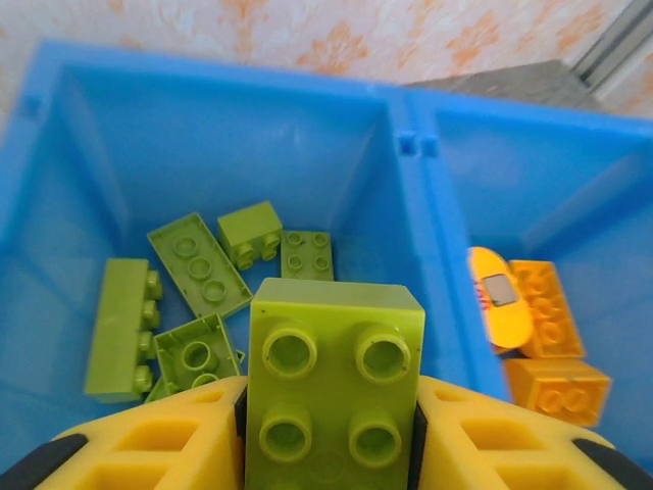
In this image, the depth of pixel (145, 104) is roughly 17 centimeters.
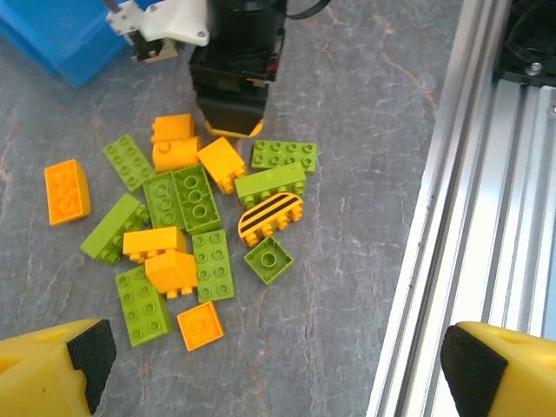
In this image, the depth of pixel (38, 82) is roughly 41 centimeters.
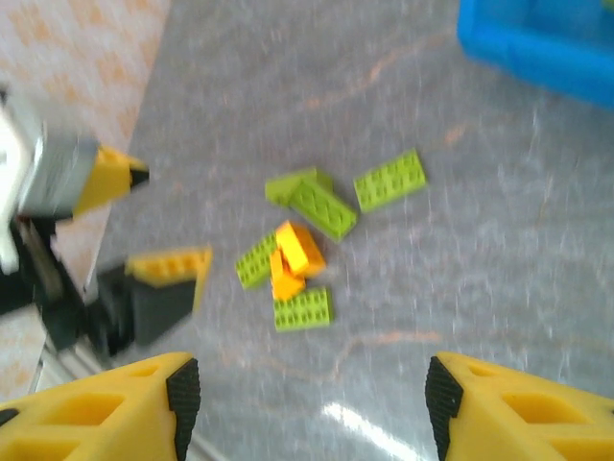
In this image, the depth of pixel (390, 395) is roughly 31 centimeters.
